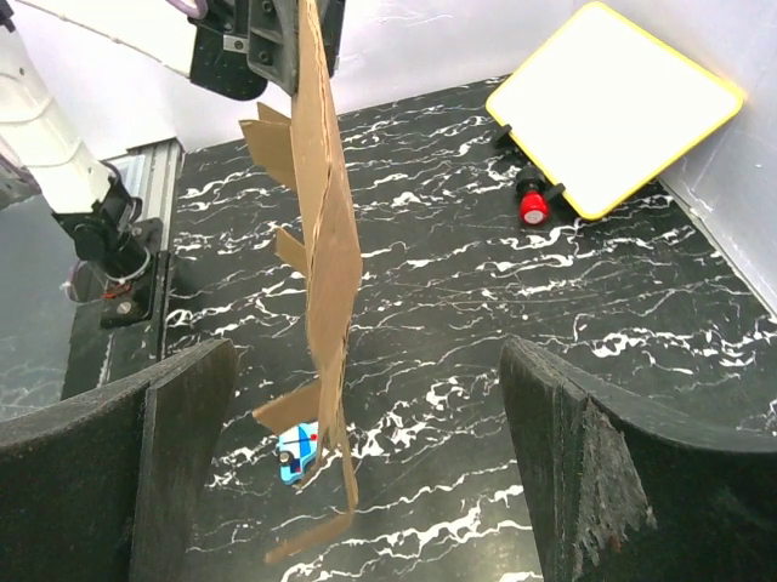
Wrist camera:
the small red knob at (536, 211) width (real):
0.037 meters.
the toy car at (298, 443) end-to-end length:
0.056 meters.
required jaw opening for the toy car at (298, 443):
0.039 meters.
camera range to the toy car at (298, 443):
0.489 meters.
the small red knob at (536, 211) camera distance:
0.622 meters.
